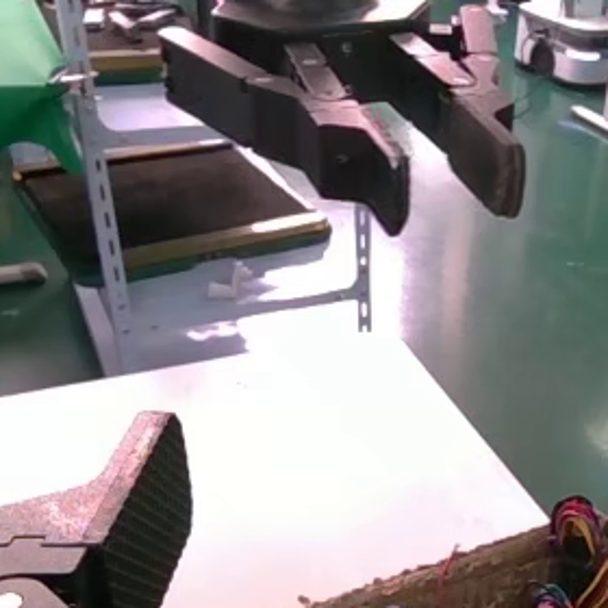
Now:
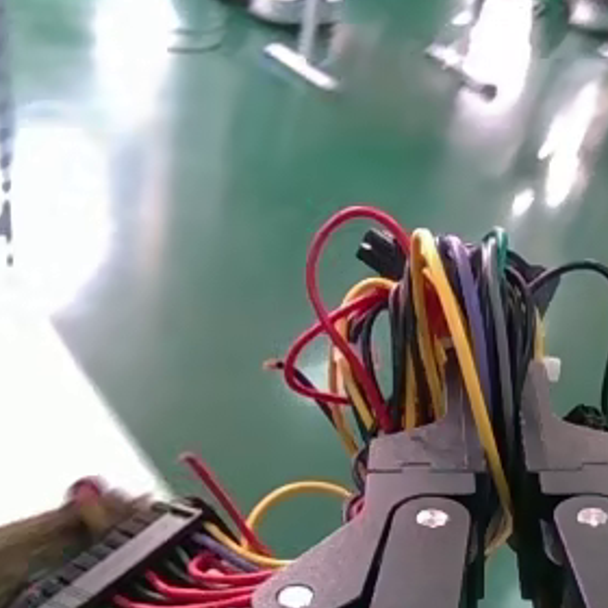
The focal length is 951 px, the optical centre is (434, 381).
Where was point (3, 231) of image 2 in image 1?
[360, 293]
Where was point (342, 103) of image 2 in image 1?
out of view
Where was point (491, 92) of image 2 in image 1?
out of view
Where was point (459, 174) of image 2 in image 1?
out of view
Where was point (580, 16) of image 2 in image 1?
out of view
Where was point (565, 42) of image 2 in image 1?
out of view
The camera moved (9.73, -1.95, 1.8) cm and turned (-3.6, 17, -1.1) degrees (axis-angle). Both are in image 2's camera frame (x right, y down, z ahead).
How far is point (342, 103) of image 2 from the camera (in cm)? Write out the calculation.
In image 1: out of view, so can't triangulate
Depth by eye ≈ 336.4 cm
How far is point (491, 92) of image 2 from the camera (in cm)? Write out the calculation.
In image 1: out of view, so can't triangulate
Depth by eye ≈ 371.7 cm
